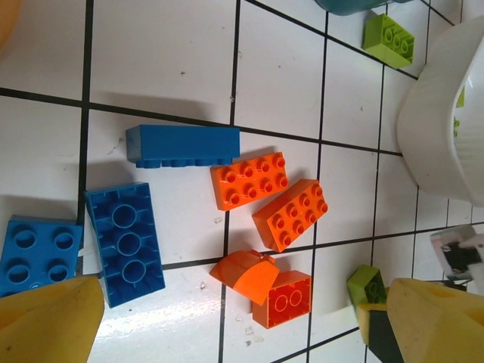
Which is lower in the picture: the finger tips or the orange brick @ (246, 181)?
the finger tips
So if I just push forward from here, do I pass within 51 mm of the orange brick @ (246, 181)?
yes
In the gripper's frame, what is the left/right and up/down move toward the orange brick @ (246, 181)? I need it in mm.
2 mm to the right; 26 mm down
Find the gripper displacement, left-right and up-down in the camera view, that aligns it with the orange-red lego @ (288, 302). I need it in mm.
36 mm to the right; 119 mm down
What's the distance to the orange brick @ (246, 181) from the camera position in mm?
224 mm
